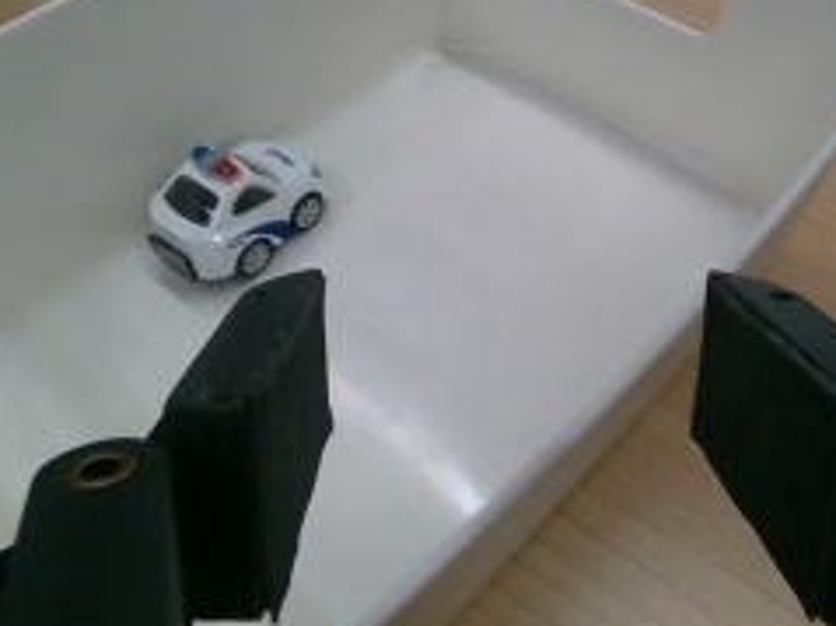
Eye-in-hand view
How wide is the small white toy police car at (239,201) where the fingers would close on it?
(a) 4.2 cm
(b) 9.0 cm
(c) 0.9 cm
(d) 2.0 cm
a
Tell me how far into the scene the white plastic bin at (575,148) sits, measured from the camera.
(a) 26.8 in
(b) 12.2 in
b
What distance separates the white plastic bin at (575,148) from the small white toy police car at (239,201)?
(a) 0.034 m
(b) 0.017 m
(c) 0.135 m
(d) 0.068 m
c
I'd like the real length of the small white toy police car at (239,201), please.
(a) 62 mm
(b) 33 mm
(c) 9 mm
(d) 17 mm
a
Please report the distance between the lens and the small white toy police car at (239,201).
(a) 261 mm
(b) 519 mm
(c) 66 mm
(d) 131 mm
a
